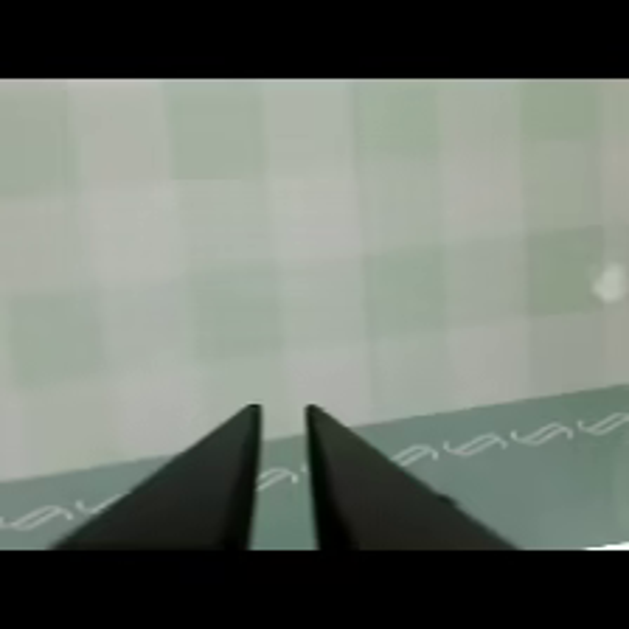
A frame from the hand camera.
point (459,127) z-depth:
29.9 cm
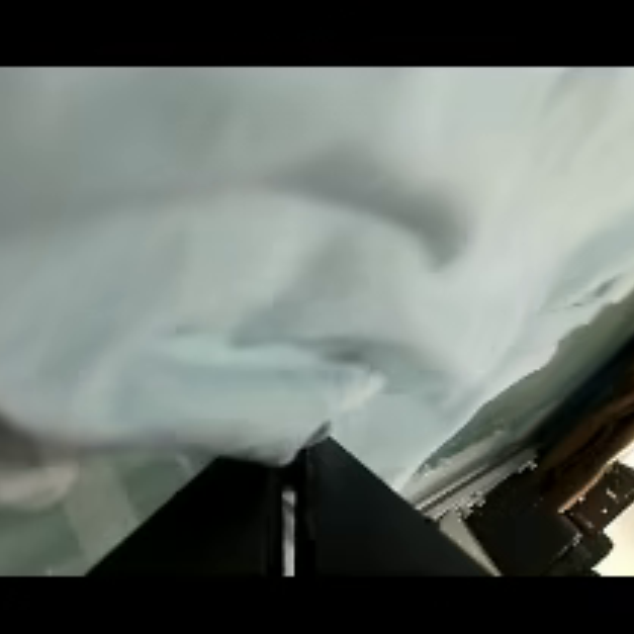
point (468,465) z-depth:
51.0 cm
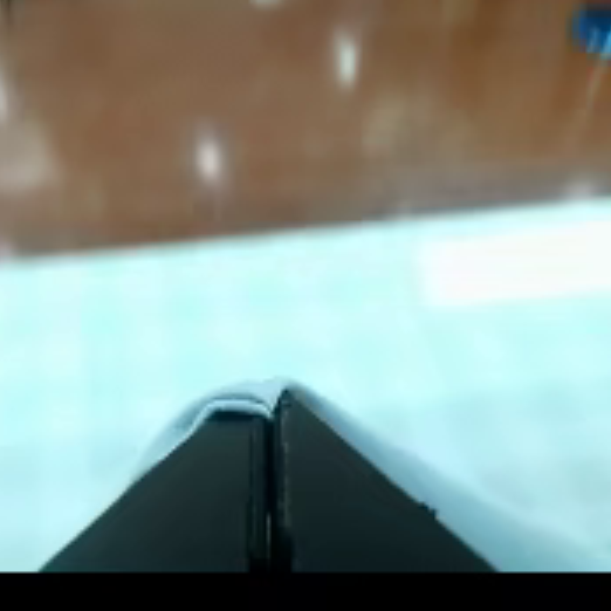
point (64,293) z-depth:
79.4 cm
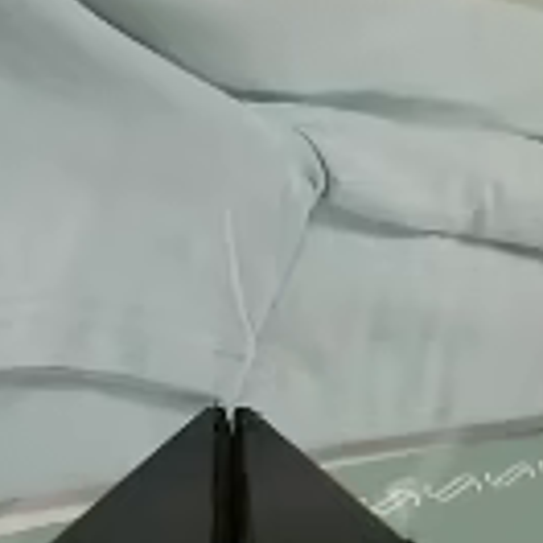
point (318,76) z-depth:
35.2 cm
